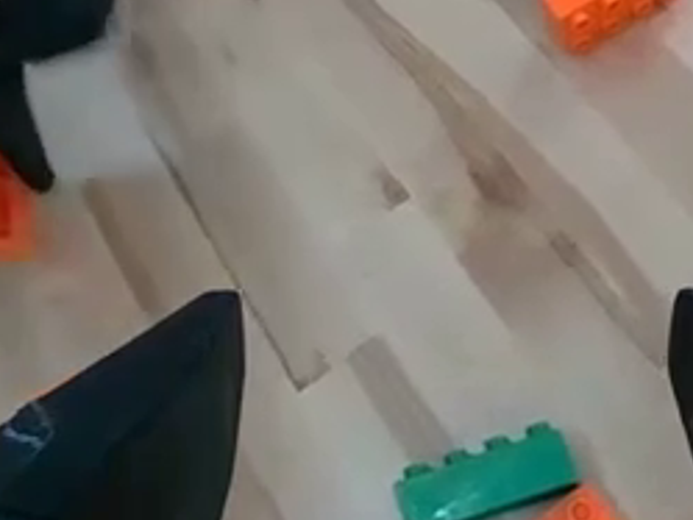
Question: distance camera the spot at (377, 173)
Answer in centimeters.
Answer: roughly 41.3cm

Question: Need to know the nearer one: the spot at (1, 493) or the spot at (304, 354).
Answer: the spot at (1, 493)

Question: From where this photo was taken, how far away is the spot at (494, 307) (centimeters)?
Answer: roughly 37.8cm

